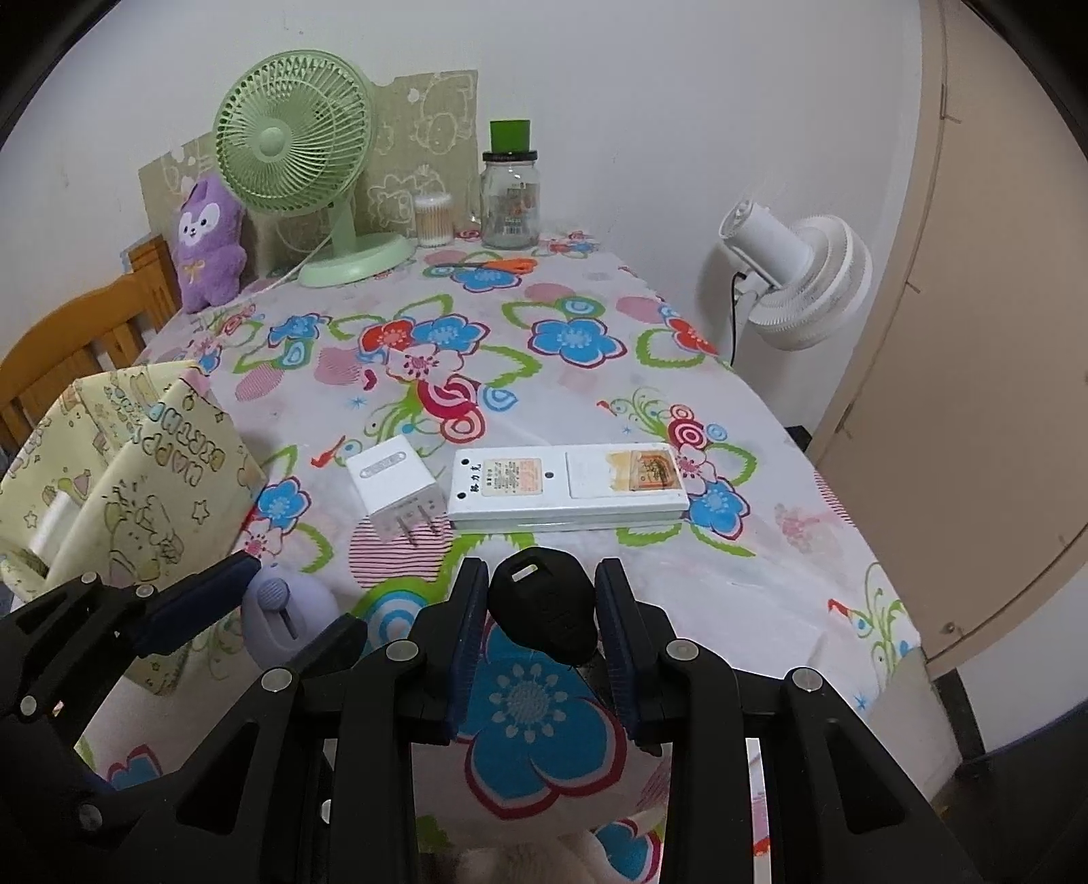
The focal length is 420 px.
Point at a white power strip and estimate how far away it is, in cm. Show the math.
Position in the image: (549, 486)
Edge pixels: (451, 491), (681, 484)
Span in pixels = √((681 - 451)² + (491 - 484)²) = 230 px
Real span ≈ 11.7 cm
Distance = focal length × real span / span in pixels = 420 × 11.7 / 230 = 21.4 cm
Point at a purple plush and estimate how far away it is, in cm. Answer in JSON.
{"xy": [209, 259], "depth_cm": 41.3}
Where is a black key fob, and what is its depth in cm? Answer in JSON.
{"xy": [542, 596], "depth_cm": 11.7}
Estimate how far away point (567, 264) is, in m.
0.476
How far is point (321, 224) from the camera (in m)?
0.528
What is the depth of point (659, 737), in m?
0.065
